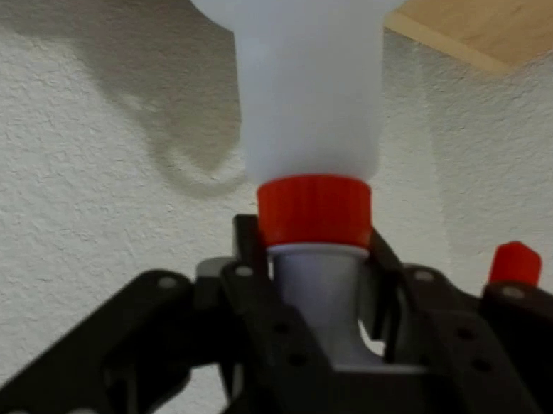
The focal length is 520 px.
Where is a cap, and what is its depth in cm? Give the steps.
Location: (313, 204)
Opposite edges: (258, 209), (370, 211)
Apparent span = √((370 - 258)² + (211 - 209)²) = 112 px
True span ≈ 3.2 cm
Distance from the camera = focal length × true span / apparent span = 520 × 3.2 / 112 = 14.9 cm
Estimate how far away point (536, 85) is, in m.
0.55
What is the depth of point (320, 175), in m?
0.15
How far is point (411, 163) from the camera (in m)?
0.63
